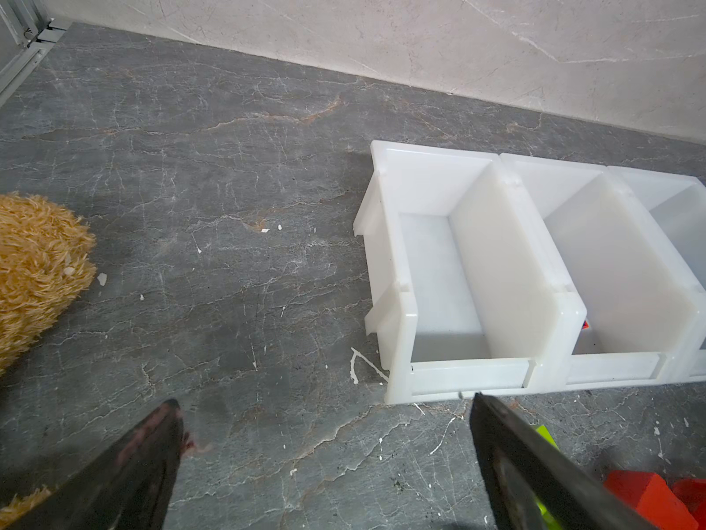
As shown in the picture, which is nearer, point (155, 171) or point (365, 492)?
point (365, 492)

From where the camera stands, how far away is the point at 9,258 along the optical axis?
5.25 inches

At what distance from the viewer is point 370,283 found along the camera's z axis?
0.889 ft

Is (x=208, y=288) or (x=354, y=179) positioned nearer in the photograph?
(x=208, y=288)

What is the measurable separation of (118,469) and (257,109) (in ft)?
1.164

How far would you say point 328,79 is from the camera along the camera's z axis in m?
0.400

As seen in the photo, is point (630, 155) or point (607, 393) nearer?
point (607, 393)

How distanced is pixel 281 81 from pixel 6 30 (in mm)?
333

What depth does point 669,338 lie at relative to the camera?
0.253m

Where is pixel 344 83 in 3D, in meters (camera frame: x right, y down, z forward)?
(-0.013, -0.237, 0.404)

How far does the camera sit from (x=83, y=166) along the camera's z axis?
252 millimetres

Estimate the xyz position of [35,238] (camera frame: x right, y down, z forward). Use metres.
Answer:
(-0.167, -0.013, 0.142)

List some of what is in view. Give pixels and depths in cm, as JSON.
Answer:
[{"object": "tabletop", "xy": [228, 229], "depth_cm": 26.0}, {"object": "end container", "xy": [498, 257], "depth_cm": 25.8}]

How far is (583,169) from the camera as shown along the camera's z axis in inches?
11.57

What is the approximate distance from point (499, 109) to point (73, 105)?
21.80 inches

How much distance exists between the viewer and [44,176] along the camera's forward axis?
238 mm

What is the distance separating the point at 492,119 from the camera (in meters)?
0.451

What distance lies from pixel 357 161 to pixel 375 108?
0.102m
